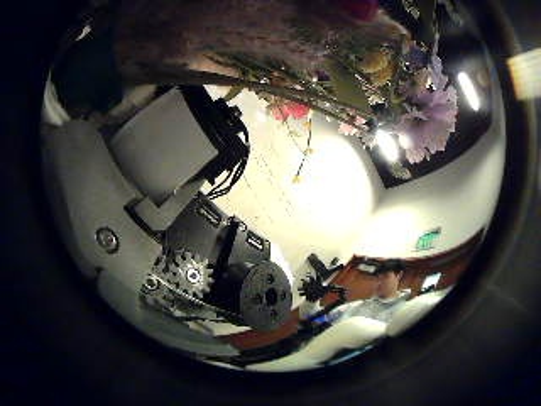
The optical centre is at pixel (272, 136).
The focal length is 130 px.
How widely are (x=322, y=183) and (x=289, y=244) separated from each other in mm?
823

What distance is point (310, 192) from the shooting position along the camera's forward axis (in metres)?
1.423

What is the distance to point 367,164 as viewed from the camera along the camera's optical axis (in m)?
1.940

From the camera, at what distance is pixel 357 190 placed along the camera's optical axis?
1.633 m

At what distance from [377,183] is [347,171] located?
2.846ft

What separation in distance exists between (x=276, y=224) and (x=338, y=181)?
1.032 metres

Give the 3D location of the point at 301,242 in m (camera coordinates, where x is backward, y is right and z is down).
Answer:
(-1.113, 0.319, 1.139)

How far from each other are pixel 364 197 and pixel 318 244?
106.6 centimetres

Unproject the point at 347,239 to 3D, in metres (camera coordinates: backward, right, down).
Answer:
(-1.236, 0.997, 1.354)

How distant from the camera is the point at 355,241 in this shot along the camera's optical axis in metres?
1.229

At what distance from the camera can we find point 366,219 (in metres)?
1.444

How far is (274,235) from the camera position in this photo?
1089 millimetres

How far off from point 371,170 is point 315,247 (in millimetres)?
1670

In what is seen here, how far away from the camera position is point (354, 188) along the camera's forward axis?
1.629m

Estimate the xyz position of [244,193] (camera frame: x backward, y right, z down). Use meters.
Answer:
(-1.214, -0.283, 0.569)

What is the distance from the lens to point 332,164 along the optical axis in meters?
1.704

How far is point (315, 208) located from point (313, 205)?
0.153ft

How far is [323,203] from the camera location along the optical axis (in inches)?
54.99
